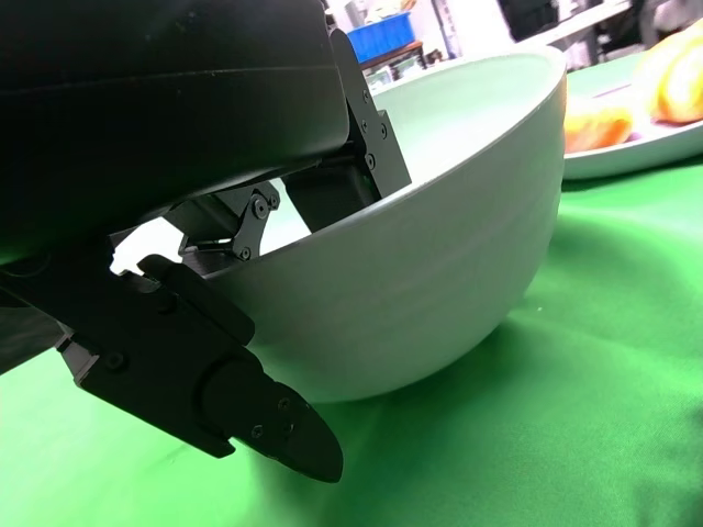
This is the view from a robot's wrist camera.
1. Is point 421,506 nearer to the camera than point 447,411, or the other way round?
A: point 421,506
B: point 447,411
A
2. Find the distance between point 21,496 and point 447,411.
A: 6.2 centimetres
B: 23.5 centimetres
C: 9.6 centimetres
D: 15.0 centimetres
B
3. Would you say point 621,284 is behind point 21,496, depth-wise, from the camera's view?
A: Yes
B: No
B
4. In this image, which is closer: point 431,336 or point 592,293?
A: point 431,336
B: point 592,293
A
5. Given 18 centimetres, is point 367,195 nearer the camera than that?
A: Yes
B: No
A
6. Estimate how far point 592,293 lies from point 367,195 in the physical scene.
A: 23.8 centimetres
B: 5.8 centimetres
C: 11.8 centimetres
C
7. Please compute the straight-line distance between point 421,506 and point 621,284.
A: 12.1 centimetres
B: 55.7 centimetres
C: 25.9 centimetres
A
